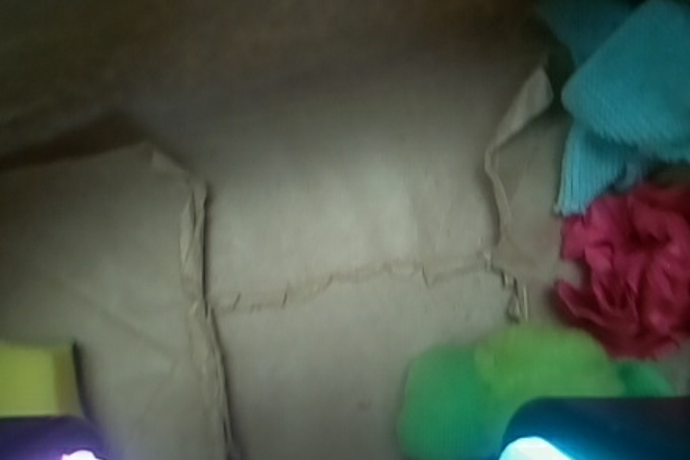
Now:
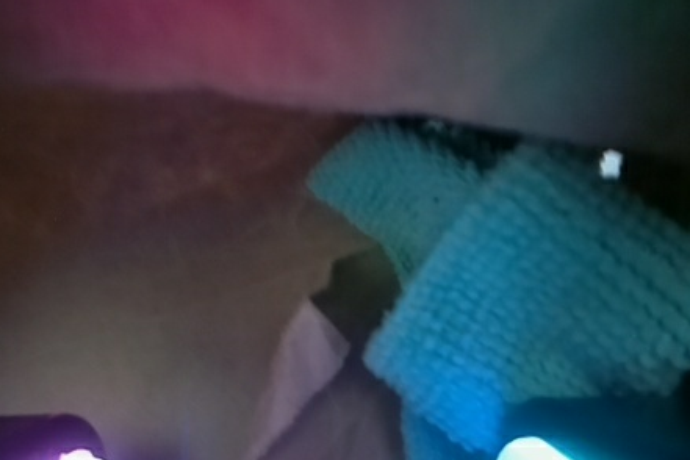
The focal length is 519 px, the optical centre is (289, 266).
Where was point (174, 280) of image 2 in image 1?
[444, 59]
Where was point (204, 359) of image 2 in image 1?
[456, 106]
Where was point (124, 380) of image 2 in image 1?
[413, 112]
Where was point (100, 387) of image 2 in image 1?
[400, 114]
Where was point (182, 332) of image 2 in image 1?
[445, 90]
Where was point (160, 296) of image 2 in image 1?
[436, 67]
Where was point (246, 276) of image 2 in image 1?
[484, 62]
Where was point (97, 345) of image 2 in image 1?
[400, 90]
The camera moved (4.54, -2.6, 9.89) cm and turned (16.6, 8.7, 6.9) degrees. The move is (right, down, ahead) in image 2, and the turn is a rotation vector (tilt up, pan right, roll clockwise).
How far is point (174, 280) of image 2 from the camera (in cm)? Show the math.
In image 1: (444, 59)
Lens distortion: small
Corrected for the turn = (444, 59) rotated by (-16.6, -8.7, -6.9) degrees = (339, 212)
Parallax in x = 339 - 174 = 165 px
Pixels from centre = 339 - 289 = 50 px
Depth = (focal length · move right - pixels from centre · move ahead) / parallax = (519 · 4.54 - 50 · 9.89) / 165 = (2356.26 - 494.5) / 165 = 1861.76 / 165 = 11.3 cm
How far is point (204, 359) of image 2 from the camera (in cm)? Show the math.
In image 1: (456, 106)
Lens distortion: small
Corrected for the turn = (456, 106) rotated by (-16.6, -8.7, -6.9) degrees = (357, 251)
Parallax in x = 357 - 204 = 153 px
Pixels from centre = 357 - 289 = 68 px
Depth = (focal length · move right - pixels from centre · move ahead) / parallax = (519 · 4.54 - 68 · 9.89) / 153 = (2356.26 - 672.52) / 153 = 1683.74 / 153 = 11.0 cm
